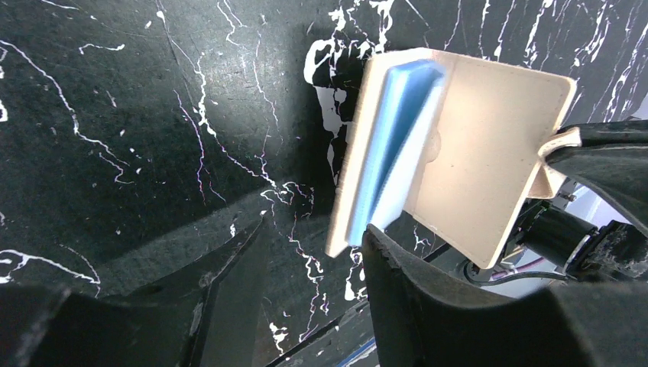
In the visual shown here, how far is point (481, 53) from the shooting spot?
0.718 feet

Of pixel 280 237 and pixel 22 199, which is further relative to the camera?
pixel 280 237

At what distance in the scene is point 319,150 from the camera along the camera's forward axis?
0.592 feet

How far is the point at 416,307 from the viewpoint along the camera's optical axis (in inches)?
2.66

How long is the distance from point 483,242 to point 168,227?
16.0 centimetres

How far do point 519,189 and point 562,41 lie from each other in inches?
7.78

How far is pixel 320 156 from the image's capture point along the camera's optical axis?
183 mm

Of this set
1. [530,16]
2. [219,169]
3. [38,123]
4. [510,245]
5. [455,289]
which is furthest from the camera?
[510,245]

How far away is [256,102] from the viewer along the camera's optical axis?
0.484 feet

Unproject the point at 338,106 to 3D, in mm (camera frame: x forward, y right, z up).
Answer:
(174, 11, 42)

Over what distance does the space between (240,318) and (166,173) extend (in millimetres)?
74

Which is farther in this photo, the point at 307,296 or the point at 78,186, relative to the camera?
the point at 307,296

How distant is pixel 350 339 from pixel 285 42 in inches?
10.64

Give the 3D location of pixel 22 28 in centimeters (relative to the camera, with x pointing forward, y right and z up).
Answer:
(9.6, -8.7, 4.6)

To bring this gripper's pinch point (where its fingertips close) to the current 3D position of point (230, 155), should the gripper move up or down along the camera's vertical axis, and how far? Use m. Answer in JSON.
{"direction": "up", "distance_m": 0.032}

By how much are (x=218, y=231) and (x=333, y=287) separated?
11.6 centimetres

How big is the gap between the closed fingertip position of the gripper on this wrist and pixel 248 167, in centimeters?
4.3

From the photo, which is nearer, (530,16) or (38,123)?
(38,123)

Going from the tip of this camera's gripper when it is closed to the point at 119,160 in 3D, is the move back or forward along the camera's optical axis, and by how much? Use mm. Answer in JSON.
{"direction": "back", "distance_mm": 22}

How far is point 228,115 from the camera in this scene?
5.63 inches

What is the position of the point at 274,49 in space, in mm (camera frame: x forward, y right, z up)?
(141, -19, 59)

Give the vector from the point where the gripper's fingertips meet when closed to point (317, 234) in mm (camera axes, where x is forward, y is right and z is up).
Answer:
(62, 2, -13)

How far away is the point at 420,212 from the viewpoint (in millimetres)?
207

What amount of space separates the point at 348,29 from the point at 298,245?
12.5 centimetres

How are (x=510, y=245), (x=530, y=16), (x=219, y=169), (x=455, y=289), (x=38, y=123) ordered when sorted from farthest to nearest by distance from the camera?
(x=510, y=245)
(x=530, y=16)
(x=219, y=169)
(x=38, y=123)
(x=455, y=289)

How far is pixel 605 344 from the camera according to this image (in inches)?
1.16

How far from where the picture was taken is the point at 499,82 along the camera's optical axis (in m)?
0.15
